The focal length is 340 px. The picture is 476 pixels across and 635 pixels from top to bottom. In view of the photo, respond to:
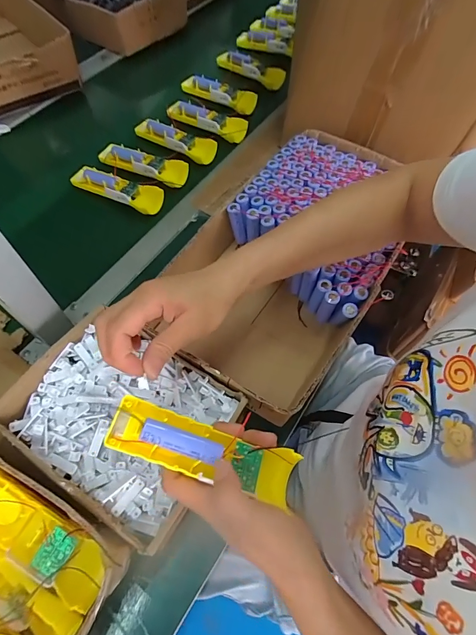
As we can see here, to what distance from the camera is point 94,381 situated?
14.42 inches

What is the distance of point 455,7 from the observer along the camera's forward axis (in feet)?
1.37

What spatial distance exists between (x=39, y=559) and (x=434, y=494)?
316 mm

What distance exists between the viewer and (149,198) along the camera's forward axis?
0.56 m

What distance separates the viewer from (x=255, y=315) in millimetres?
472

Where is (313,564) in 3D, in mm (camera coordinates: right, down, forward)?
(54, 180, 238)

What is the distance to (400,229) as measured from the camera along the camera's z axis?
36.9cm

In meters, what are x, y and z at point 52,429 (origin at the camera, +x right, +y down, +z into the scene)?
(-0.193, 0.117, 0.340)

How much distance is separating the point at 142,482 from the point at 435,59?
602mm

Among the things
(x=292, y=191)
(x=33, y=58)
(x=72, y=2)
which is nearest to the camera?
(x=292, y=191)

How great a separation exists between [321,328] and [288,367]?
7.5 cm

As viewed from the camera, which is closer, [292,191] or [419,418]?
[419,418]

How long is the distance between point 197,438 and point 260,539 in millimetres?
84

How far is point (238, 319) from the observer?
465 mm

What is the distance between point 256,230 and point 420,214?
0.20 meters

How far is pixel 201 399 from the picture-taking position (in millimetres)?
360

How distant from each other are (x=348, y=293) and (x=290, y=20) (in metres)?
0.74

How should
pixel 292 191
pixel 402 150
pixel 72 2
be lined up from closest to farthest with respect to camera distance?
pixel 292 191
pixel 402 150
pixel 72 2

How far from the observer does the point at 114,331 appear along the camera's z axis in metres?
0.26

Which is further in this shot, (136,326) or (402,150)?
(402,150)

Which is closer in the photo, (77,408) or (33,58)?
(77,408)

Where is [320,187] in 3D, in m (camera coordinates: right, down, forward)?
(0.114, -0.180, 0.502)

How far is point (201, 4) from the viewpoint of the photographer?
0.86m
